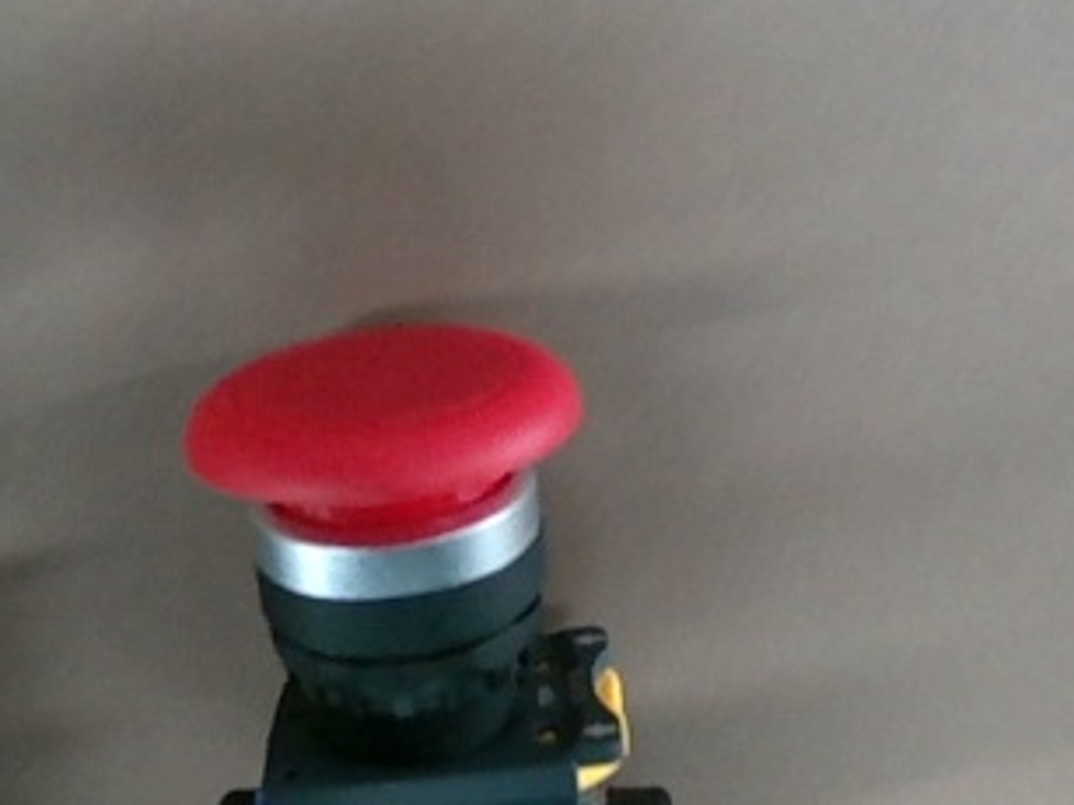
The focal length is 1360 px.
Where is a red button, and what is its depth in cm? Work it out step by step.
Position in the image: (379, 432)
Endpoints: (187, 435), (568, 435)
Span in pixels = 568 − 187 = 381 px
Real span ≈ 3.8 cm
Depth = focal length × real span ÷ span in pixels = 1360 × 3.8 ÷ 381 = 13.6 cm
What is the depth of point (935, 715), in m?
0.175
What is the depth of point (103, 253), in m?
0.151
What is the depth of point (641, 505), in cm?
16.4
